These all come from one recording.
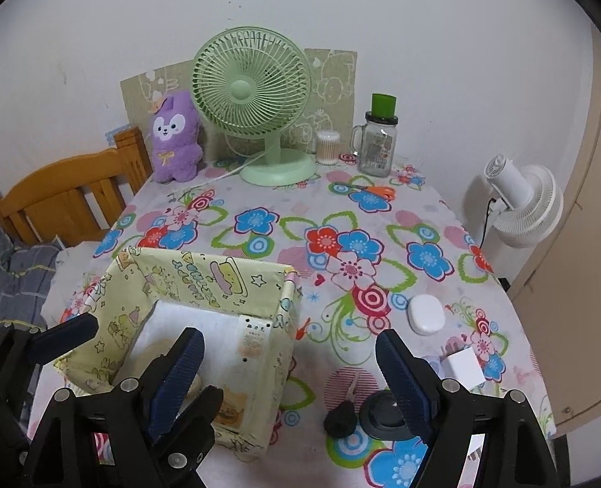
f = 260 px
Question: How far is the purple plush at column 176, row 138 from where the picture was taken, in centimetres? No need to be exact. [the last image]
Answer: Somewhere near 50cm.

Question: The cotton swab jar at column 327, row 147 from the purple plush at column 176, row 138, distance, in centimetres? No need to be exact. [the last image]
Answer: I get 35cm.

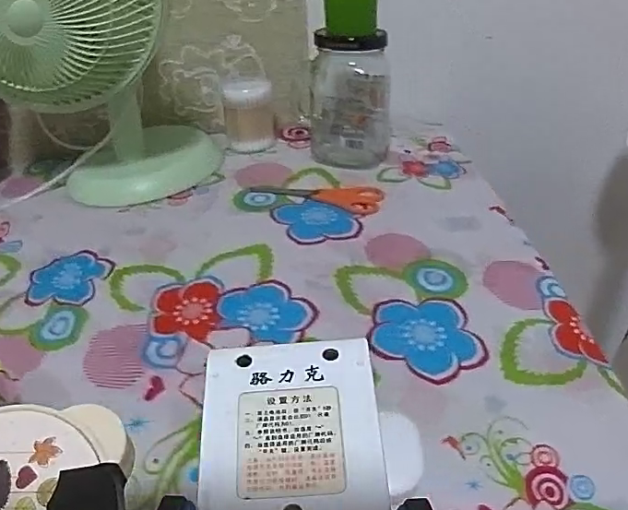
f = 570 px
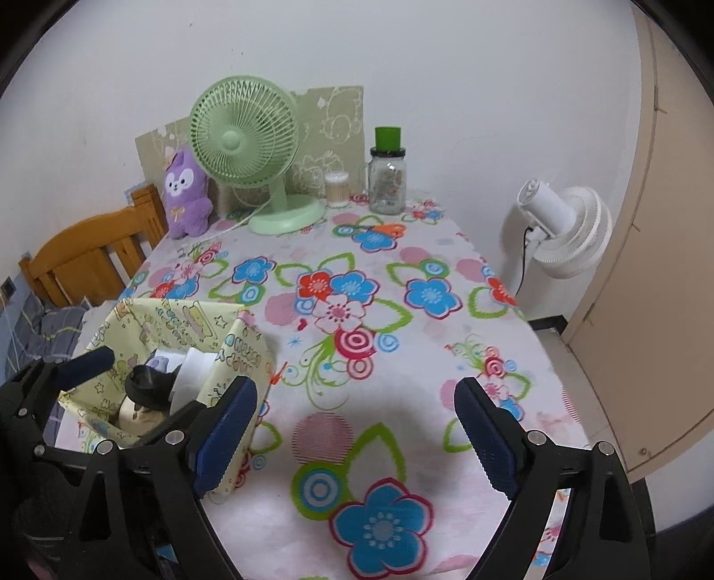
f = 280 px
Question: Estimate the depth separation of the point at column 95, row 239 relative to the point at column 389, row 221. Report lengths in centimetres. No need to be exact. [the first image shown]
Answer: The point at column 95, row 239 is farther by 29cm.

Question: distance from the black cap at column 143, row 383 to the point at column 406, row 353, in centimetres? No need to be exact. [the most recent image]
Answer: They're about 30cm apart.

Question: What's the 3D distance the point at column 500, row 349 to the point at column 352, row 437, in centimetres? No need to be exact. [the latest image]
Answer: It comes to 20cm.

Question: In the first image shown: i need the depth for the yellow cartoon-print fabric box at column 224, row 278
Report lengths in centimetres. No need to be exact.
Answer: 24cm from the camera.

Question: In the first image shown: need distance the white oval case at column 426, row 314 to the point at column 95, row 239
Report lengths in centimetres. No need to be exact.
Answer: ~99cm

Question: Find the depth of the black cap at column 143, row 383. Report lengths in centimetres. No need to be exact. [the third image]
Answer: About 22cm.

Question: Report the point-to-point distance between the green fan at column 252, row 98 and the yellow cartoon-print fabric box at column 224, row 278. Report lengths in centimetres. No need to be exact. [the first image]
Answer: 30cm or so.

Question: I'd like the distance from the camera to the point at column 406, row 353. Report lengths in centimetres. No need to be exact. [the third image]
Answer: Approximately 30cm.

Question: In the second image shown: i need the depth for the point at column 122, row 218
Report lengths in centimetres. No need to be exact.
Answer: About 52cm.

